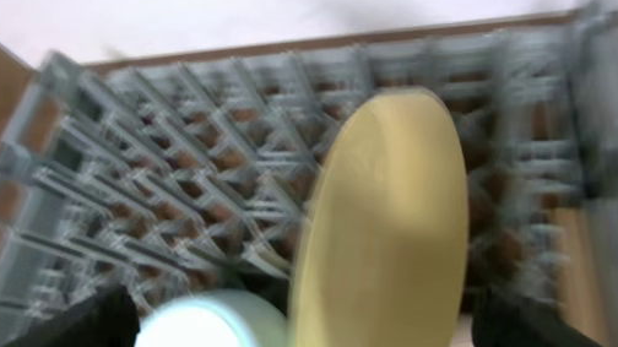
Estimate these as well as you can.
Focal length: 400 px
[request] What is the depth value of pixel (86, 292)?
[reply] About 0.363 m.
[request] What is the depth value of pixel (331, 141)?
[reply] About 0.361 m.
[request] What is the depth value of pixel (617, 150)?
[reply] About 0.229 m.
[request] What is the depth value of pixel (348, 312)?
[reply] About 0.193 m.
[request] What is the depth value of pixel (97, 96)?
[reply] About 0.427 m.
